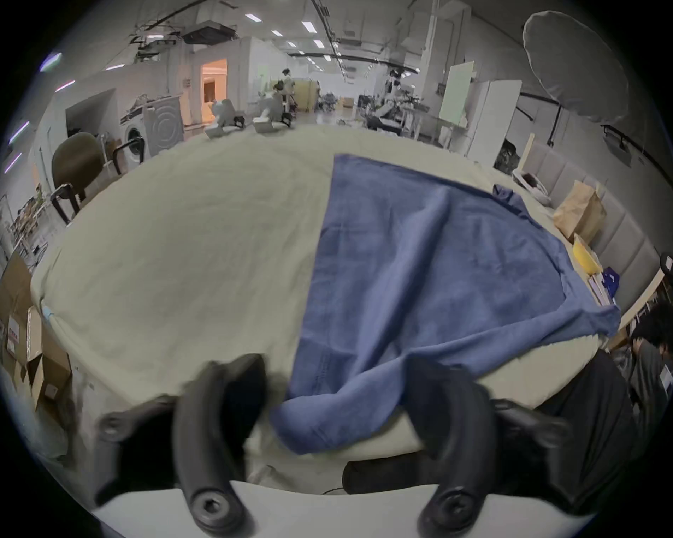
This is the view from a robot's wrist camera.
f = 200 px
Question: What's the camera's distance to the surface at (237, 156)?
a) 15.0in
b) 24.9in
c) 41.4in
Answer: a

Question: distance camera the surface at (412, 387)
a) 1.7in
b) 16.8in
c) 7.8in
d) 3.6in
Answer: d

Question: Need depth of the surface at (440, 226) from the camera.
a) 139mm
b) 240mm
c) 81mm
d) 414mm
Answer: b

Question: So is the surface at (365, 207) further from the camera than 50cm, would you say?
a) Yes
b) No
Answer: b

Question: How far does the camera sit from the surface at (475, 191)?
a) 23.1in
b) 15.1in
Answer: b

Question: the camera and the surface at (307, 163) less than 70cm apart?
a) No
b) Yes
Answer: b

